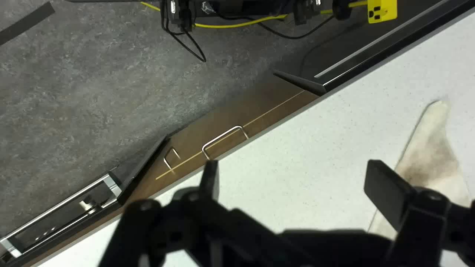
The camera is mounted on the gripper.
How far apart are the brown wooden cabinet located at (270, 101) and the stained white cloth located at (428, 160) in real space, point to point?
38.0 cm

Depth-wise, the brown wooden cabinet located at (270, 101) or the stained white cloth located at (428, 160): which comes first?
the stained white cloth

